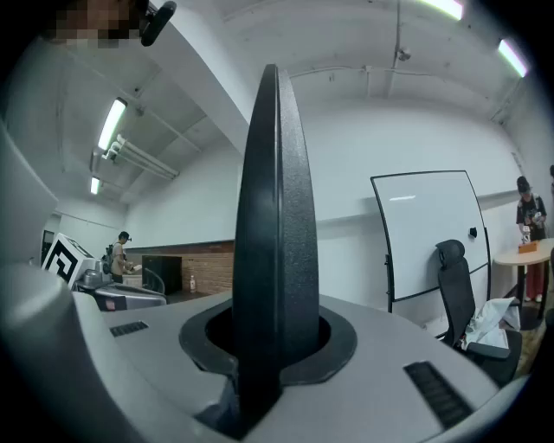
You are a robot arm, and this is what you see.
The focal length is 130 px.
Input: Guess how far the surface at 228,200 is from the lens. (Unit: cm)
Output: 138.9cm
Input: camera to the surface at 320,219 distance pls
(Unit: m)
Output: 1.012m
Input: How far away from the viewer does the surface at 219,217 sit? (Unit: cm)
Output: 138.1cm
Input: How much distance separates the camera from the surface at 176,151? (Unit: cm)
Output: 178.8cm
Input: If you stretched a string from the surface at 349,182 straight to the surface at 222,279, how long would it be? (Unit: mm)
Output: 1621mm
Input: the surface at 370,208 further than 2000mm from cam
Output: No
